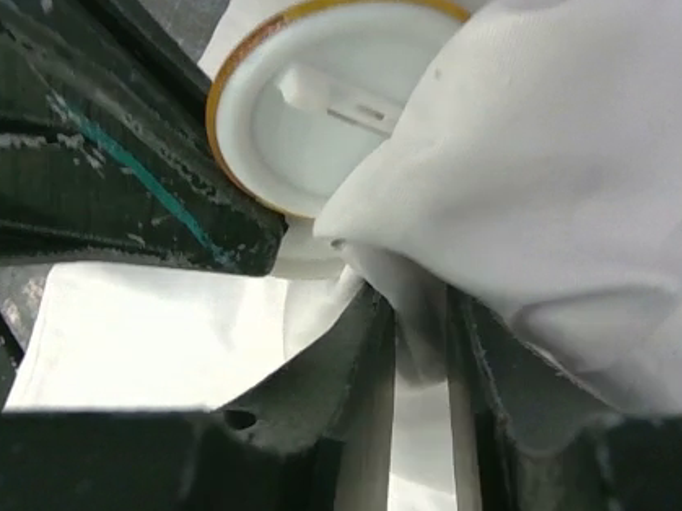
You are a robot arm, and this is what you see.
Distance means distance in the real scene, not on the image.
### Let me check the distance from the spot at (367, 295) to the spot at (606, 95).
2.1 inches

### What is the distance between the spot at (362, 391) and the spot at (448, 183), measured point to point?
1.5 inches

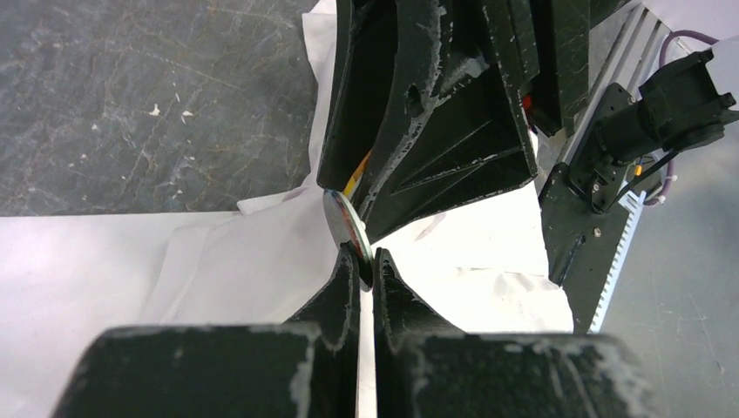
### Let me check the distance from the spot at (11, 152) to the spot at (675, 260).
27.4 inches

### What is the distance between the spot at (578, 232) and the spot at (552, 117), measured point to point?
14.2 inches

